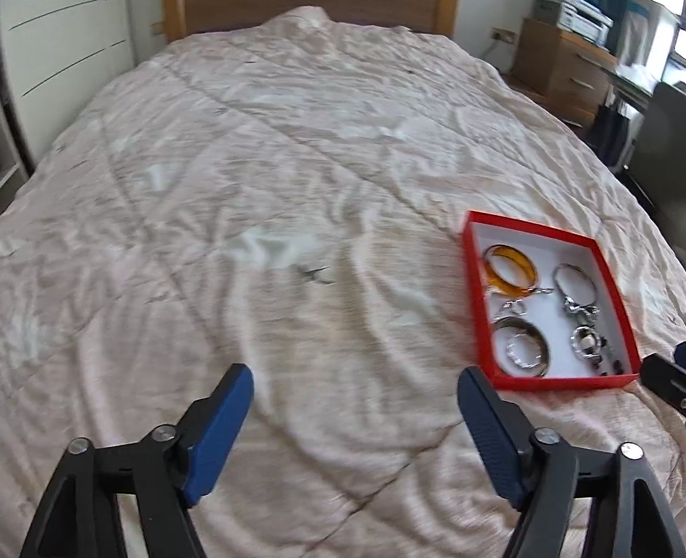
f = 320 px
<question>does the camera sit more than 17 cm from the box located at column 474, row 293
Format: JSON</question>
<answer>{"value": true}</answer>
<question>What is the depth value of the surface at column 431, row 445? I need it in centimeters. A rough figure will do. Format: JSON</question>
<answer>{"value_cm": 22}</answer>
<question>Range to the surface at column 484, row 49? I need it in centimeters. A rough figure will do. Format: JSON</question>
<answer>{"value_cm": 142}</answer>
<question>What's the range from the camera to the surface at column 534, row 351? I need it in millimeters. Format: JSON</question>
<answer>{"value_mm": 282}</answer>
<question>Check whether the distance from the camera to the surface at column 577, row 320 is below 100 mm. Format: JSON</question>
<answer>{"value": false}</answer>
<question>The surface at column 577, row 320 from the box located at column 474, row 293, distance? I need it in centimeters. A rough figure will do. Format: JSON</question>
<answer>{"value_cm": 15}</answer>
